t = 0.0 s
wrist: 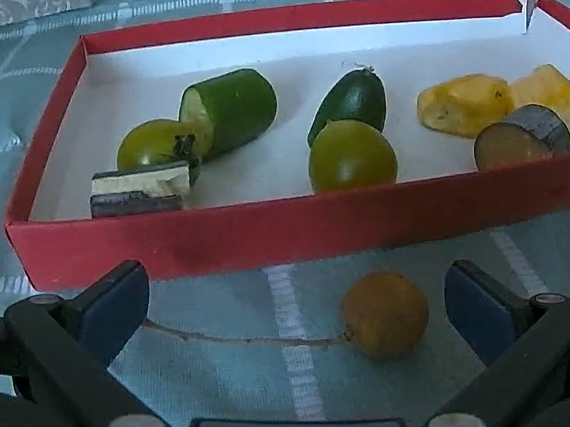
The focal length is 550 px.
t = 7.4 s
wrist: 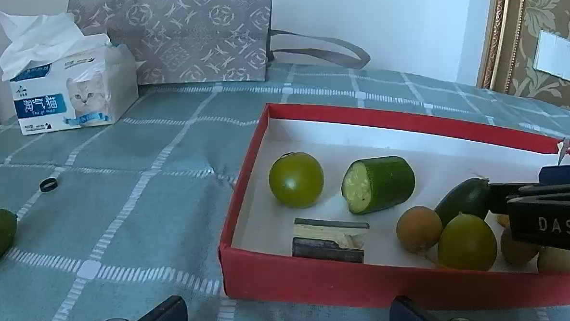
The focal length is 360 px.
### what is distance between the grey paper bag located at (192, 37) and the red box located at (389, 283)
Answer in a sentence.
Measured point to point, the grey paper bag located at (192, 37) and the red box located at (389, 283) are 15.9 inches apart.

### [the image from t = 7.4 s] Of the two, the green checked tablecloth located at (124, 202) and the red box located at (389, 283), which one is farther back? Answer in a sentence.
Out of the green checked tablecloth located at (124, 202) and the red box located at (389, 283), the one further from the camera is the green checked tablecloth.

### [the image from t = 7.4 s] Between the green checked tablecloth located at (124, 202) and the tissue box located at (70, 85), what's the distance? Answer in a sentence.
Going straight from the green checked tablecloth located at (124, 202) to the tissue box located at (70, 85) covers 7.1 inches.

